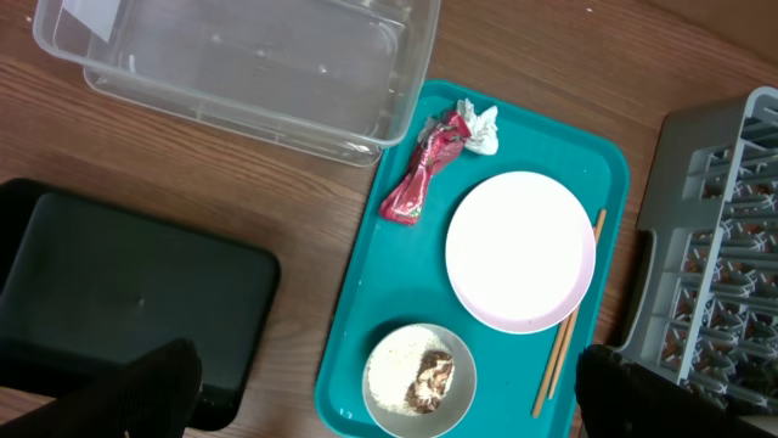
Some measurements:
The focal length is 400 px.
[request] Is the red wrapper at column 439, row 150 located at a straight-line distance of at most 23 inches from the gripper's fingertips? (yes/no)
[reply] yes
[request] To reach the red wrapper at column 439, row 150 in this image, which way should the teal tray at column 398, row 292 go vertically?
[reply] up
